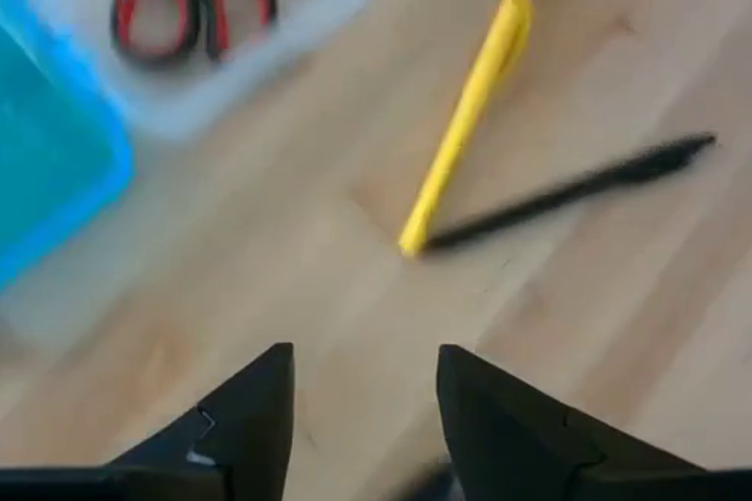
Which image direction, left or right, takes a centred tool toward the scissors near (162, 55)?

left

If the photo were mistakenly rotated 180 degrees and then flipped top-to-bottom, which side of centre would the scissors be on, left or right?

right

